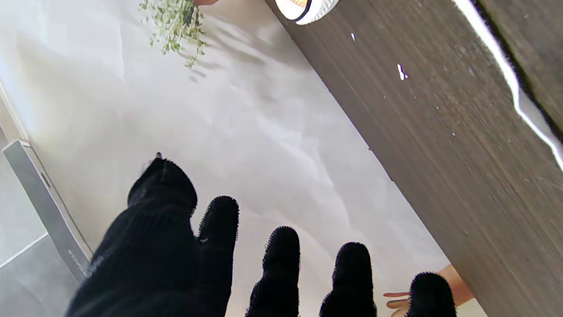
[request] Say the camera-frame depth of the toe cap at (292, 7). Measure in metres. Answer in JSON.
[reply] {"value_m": 0.261}
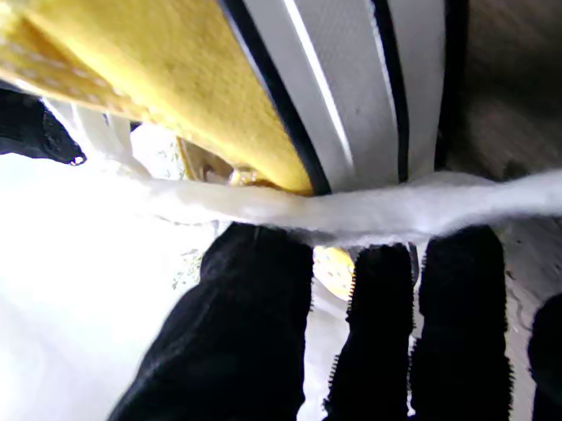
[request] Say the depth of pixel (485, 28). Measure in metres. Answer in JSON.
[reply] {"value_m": 0.064}
